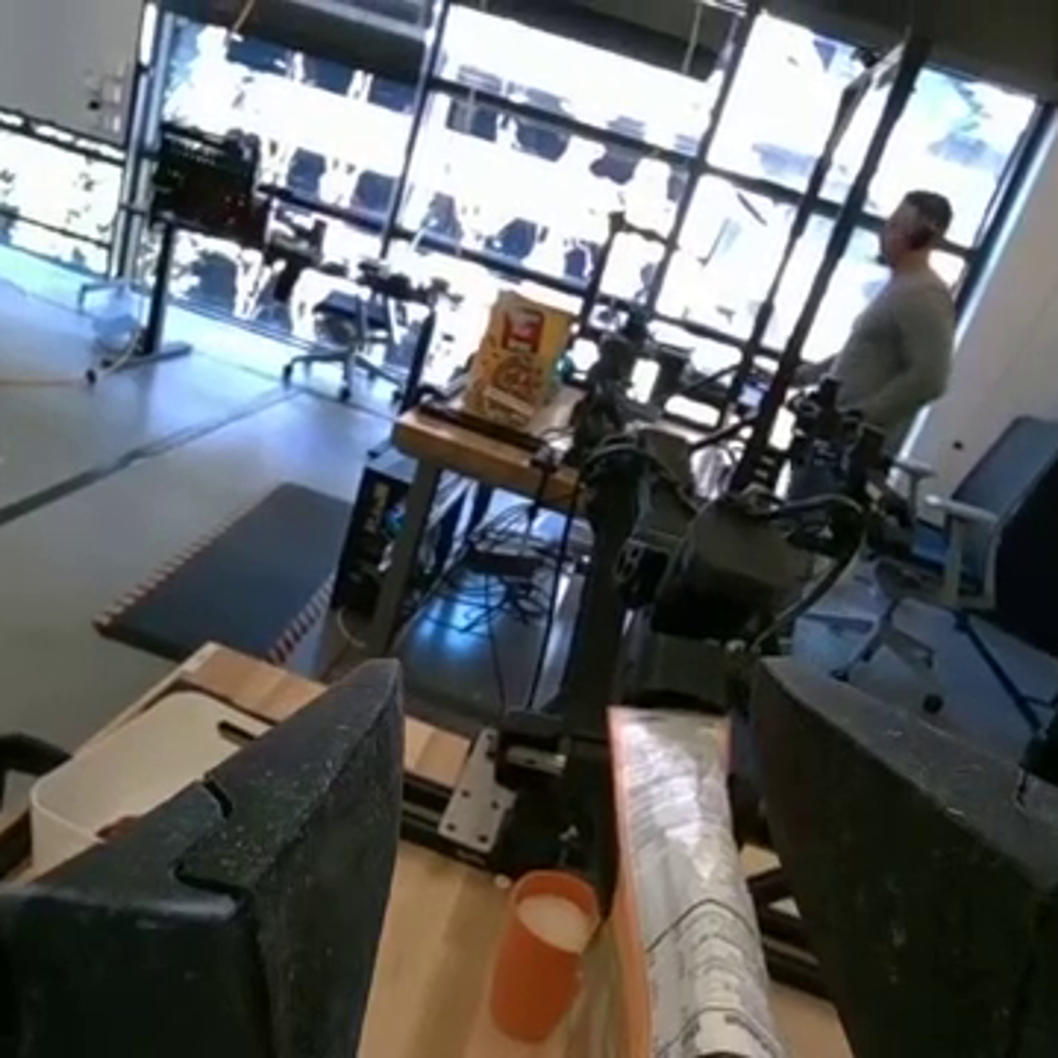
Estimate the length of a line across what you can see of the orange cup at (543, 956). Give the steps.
True size: about 5.7 cm
Endpoints: (501, 947), (579, 965)
Size in pixels = sqrt((579 - 501)^2 + (965 - 947)^2) = 80 px
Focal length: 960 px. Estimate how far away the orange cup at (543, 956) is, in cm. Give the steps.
Distance from the camera = focal length * true size / size in pixels = 960 * 5.7 / 80 = 68.4 cm
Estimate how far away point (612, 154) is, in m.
4.58
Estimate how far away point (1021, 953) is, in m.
0.06
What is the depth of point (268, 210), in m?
4.66
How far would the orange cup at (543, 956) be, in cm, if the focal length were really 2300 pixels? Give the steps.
Distance from the camera = focal length * true size / size in pixels = 2300 * 5.7 / 80 = 163.9 cm
